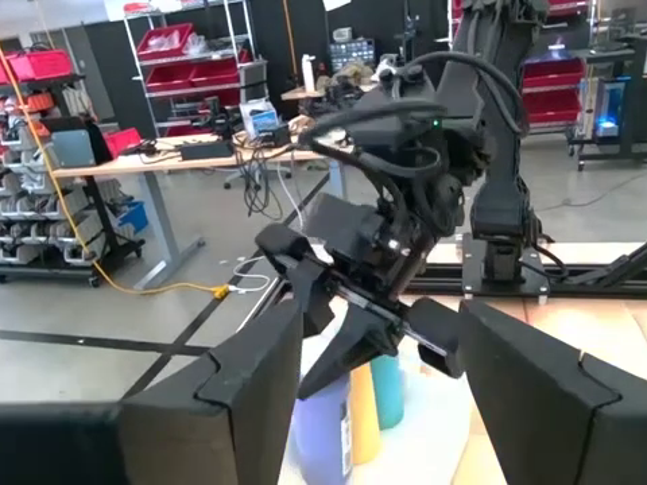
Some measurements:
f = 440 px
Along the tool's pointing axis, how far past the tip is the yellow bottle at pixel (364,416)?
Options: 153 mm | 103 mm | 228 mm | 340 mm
228 mm
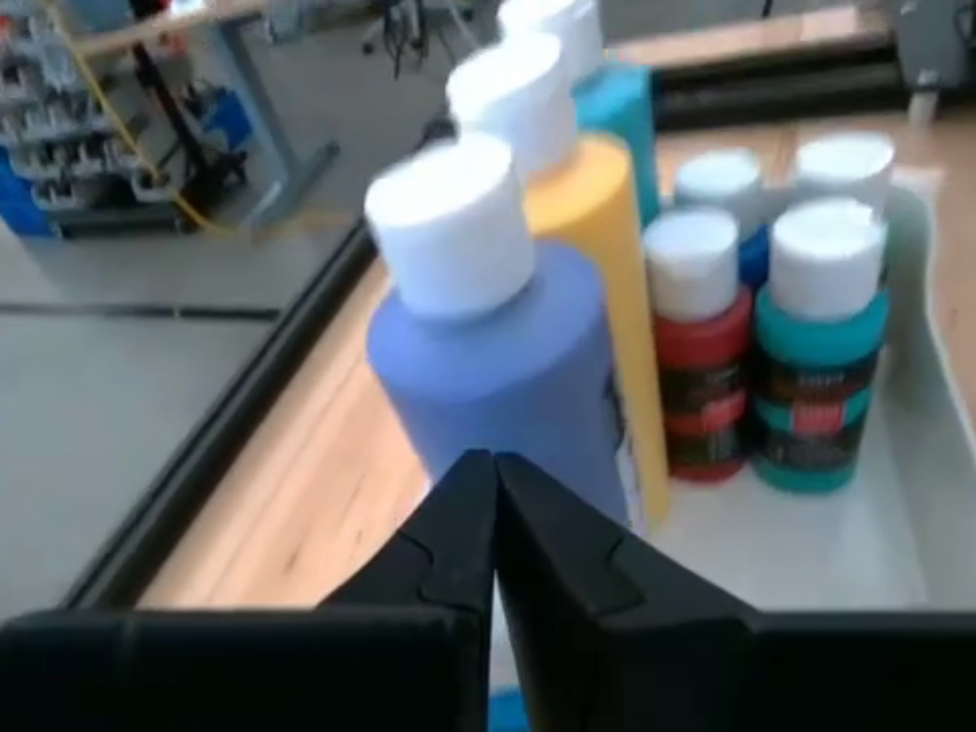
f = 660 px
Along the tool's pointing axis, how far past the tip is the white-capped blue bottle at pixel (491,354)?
16 mm
